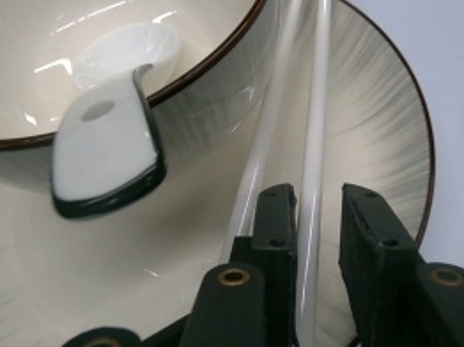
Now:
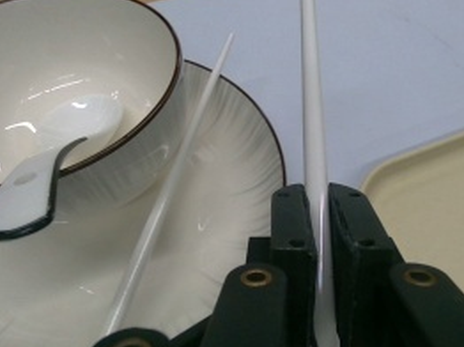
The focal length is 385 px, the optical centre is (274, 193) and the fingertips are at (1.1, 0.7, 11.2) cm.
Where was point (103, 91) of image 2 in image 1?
[152, 14]
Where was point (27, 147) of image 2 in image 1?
[65, 93]
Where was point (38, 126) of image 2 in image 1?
[75, 65]
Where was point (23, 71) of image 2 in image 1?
out of view
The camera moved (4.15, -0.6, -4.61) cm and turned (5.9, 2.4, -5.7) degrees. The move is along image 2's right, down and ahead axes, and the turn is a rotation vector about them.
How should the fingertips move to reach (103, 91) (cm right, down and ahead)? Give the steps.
In image 1: (152, 14)
Lens distortion: small
Corrected for the turn = (152, 14) rotated by (-5.9, -2.4, 5.7) degrees = (156, 47)
Shift in x = 156 - 103 = 53 px
Pixels from centre = 156 - 274 = -118 px
Depth = (focal length * move right - pixels from centre * move ahead) / shift = (385 * 4.15 - (-118) * (-4.61)) / 53 = (1597.75 - 543.98) / 53 = 1053.77 / 53 = 19.9 cm
Right of the camera ≈ -9.0 cm
Down from the camera ≈ -5.4 cm
From the fingertips = (right, down, depth) - fingertips = (-9.0, -5.4, 19.9) - (1.1, 0.7, 11.2) = (-10.1, -6.1, 8.7) cm
Between the fingers? no
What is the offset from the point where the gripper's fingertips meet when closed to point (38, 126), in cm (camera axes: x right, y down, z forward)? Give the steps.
In image 1: (75, 65)
Lens distortion: small
Corrected for the turn = (75, 65) rotated by (-5.9, -2.4, 5.7) degrees = (72, 86)
Shift in y = 86 - 126 = -40 px
Pixels from centre = 86 - 193 = -107 px
Depth = (focal length * move down - pixels from centre * move ahead) / shift = (385 * (-0.6) - (-107) * (-4.61)) / (-40) = (-231 - 493.27) / (-40) = -724.27 / (-40) = 18.1 cm
Right of the camera = (x - centre x) * depth / focal length = (38 - 274) * 18.1 / 385 = -11.1 cm
Down from the camera = (y - centre y) * depth / focal length = (126 - 193) * 18.1 / 385 = -3.1 cm
From the fingertips = (right, down, depth) - fingertips = (-11.1, -3.1, 18.1) - (1.1, 0.7, 11.2) = (-12.2, -3.8, 6.9) cm
Between the fingers? no
